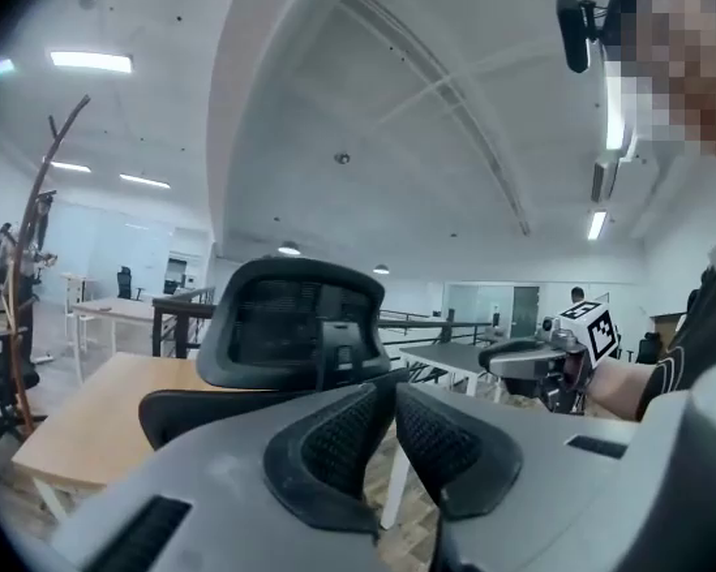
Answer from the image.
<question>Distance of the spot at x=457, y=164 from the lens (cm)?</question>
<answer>The camera is 249.7 cm from the spot at x=457, y=164.</answer>
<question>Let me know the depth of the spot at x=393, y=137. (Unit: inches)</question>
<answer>90.1 in, roughly.</answer>
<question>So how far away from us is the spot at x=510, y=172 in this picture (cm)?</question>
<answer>Close to 221.2 cm.</answer>
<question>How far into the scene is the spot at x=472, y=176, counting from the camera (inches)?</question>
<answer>Roughly 103.5 in.</answer>
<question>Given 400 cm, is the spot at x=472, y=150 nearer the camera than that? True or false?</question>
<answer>true</answer>
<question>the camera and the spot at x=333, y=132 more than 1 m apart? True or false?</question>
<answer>true</answer>
